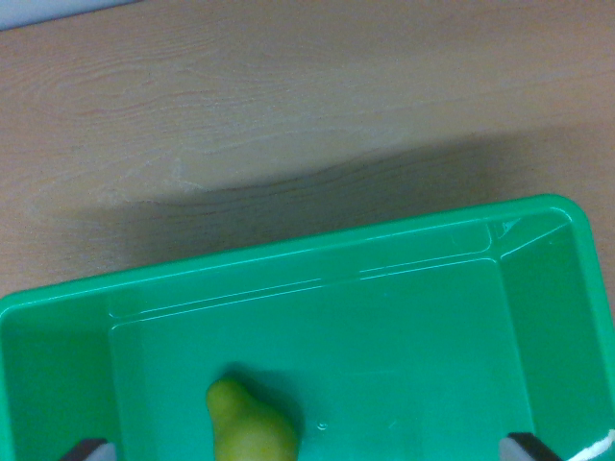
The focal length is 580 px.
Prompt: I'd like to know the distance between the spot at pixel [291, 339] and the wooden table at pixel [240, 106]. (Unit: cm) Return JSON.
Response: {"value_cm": 21.4}

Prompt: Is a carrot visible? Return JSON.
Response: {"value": false}

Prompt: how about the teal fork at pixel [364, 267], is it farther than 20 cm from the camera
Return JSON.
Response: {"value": null}

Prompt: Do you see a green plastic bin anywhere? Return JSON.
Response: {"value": true}

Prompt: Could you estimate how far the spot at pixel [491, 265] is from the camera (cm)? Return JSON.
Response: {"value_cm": 49.7}

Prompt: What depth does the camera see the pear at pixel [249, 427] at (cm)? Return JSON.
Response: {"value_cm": 44.2}

